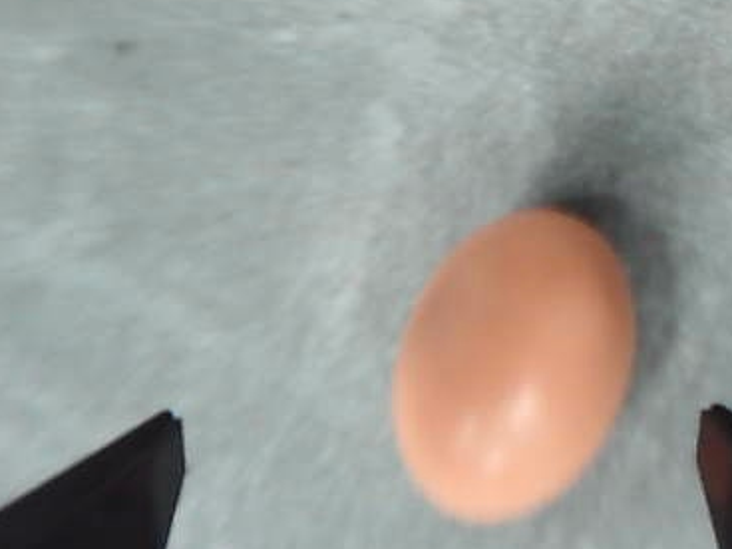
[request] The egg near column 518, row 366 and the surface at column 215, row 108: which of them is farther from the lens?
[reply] The surface at column 215, row 108
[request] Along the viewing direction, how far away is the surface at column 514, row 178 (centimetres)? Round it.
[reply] About 20 centimetres
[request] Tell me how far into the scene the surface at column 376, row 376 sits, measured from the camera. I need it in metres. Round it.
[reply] About 0.20 metres
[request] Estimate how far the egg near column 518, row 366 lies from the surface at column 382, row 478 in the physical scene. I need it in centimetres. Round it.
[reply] About 6 centimetres
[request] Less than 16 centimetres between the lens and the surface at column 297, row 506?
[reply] No
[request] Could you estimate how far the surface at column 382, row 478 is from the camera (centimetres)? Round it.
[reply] About 20 centimetres
